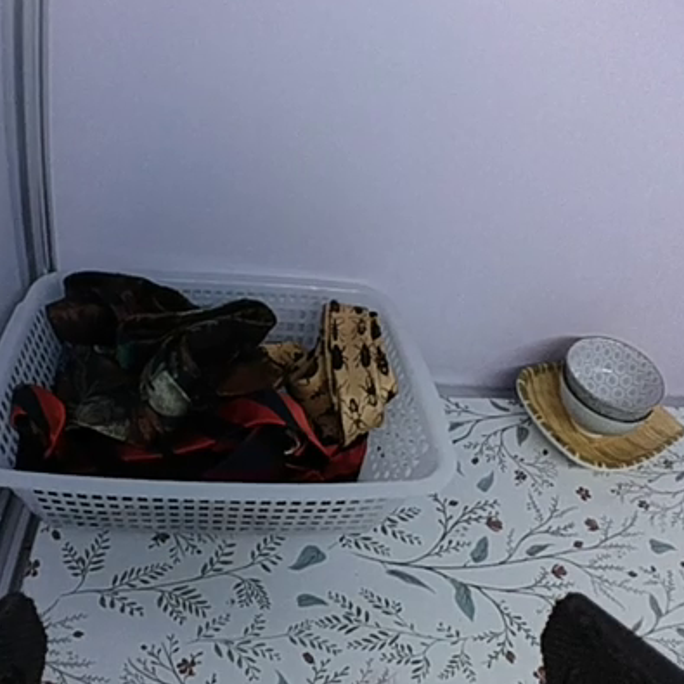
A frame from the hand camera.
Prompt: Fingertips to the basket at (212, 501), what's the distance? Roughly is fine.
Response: about 273 millimetres

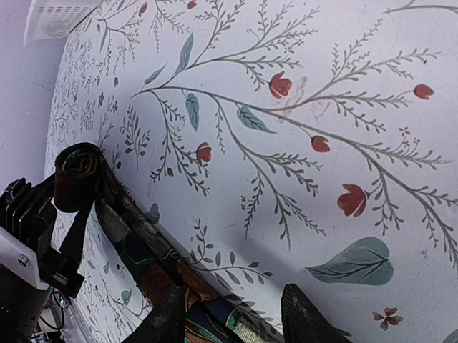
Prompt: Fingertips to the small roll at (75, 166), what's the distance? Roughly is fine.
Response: about 184 millimetres

